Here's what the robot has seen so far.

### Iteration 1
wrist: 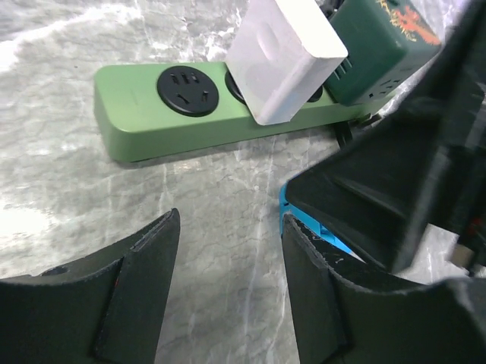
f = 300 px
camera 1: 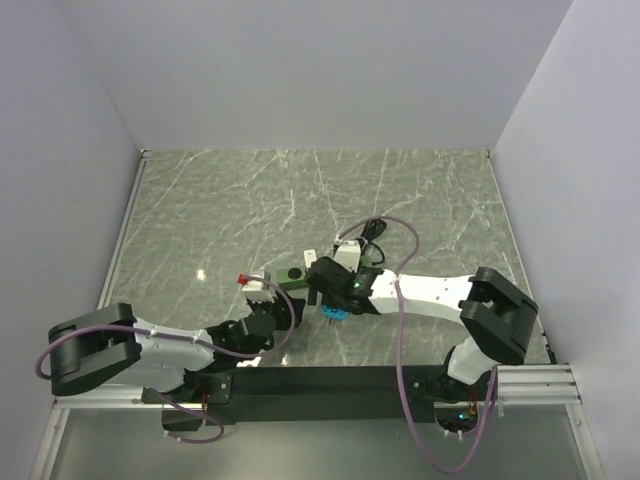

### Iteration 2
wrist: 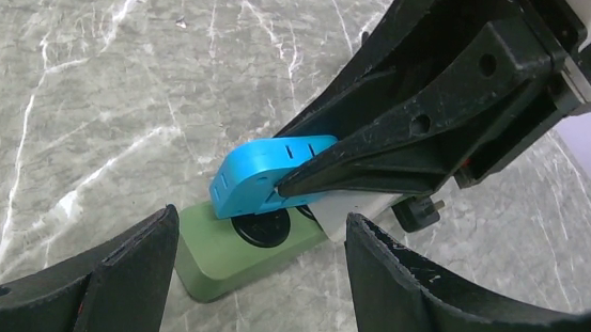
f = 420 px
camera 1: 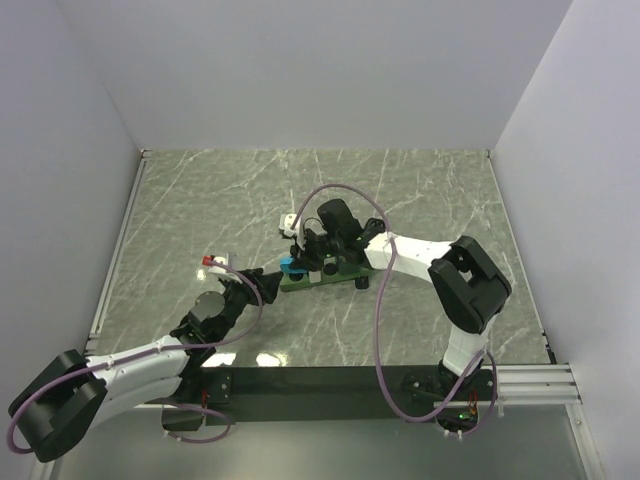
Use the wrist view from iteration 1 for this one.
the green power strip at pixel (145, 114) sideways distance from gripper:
left: 0.045 m
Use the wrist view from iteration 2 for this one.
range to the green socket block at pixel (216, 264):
0.216 m
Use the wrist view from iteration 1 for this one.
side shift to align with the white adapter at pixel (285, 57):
right: 0.026 m
